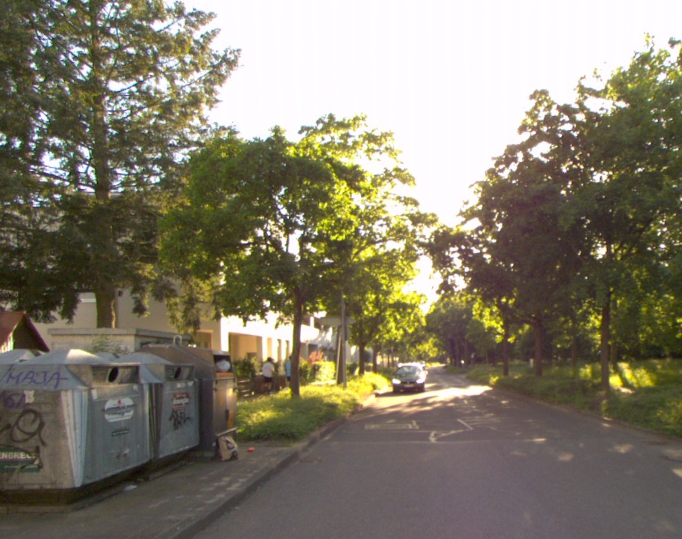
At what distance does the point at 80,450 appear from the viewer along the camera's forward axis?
19.4 ft

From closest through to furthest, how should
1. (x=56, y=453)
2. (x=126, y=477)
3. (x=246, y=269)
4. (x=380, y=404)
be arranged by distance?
1. (x=56, y=453)
2. (x=126, y=477)
3. (x=246, y=269)
4. (x=380, y=404)

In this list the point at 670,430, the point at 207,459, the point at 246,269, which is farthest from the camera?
the point at 246,269

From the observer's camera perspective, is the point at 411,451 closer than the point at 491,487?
No

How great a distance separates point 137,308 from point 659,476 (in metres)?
33.9

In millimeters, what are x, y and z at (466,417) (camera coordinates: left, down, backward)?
(-3938, 4578, -16732)

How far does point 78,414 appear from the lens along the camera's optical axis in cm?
595

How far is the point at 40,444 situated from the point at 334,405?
11.8m

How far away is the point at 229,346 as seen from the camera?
36552mm

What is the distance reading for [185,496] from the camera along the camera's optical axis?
7.09 metres

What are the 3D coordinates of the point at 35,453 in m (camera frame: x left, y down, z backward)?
(2.83, 1.79, -5.78)

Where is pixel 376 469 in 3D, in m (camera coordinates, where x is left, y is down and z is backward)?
(-0.59, 3.22, -8.76)

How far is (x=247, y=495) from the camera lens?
7029 millimetres

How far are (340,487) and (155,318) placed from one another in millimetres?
30851

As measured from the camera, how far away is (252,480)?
7910 millimetres

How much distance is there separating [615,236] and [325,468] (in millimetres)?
11843

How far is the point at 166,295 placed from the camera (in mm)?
33845

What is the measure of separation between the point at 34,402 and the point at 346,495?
3540 millimetres

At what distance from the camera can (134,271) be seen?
25467mm

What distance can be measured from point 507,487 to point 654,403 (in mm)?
6906

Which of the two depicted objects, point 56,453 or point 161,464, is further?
point 161,464

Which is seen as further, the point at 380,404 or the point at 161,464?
the point at 380,404

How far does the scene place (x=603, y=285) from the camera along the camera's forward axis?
61.5ft
